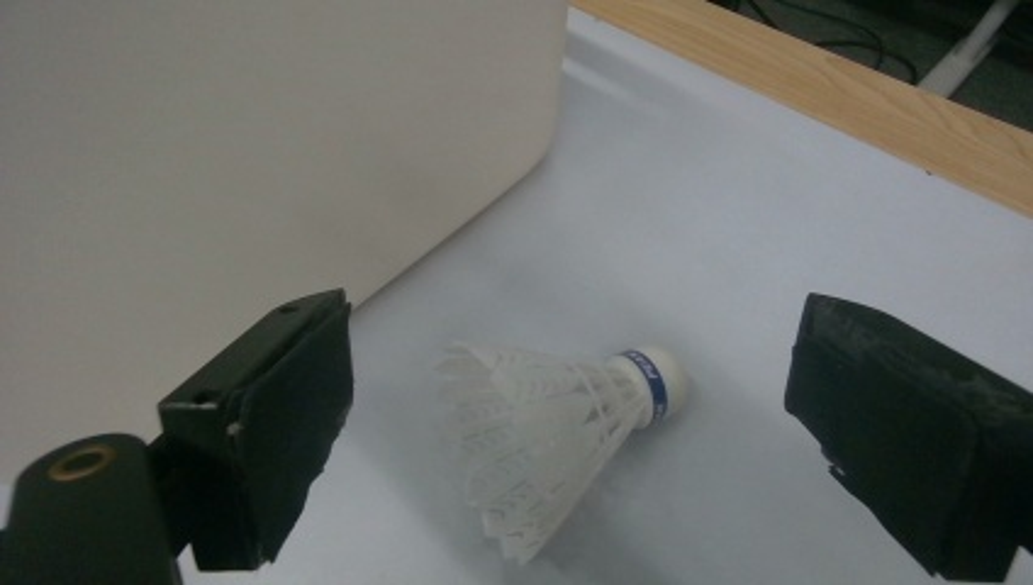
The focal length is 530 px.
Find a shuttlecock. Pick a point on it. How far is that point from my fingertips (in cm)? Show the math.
Where the fingertips would meet: pixel (557, 322), depth: about 11.2 cm
Shuttlecock: pixel (554, 422), depth: about 13.9 cm
Forward = object depth - fingertip depth = 13.9 - 11.2 = 2.7 cm
Right of the fingertips: about 0.1 cm
Down from the fingertips: about 2.8 cm
Total distance = sqrt(forward^2 + right^2 + down^2) = sqrt(2.7^2 + 0.1^2 + 2.8^2) = 3.9 cm
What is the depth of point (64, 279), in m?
0.112
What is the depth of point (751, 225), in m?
0.236
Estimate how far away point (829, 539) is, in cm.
16.8
